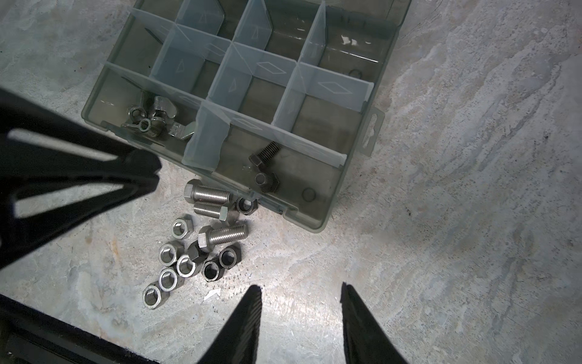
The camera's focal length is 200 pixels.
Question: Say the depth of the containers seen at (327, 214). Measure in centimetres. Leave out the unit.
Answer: 17.8

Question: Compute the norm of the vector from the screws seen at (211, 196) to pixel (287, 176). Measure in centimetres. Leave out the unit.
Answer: 8.8

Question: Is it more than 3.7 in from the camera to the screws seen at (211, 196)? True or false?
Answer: true

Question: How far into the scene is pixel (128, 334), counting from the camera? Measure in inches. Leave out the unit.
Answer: 9.5

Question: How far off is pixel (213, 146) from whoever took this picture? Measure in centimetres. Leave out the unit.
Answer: 23.1

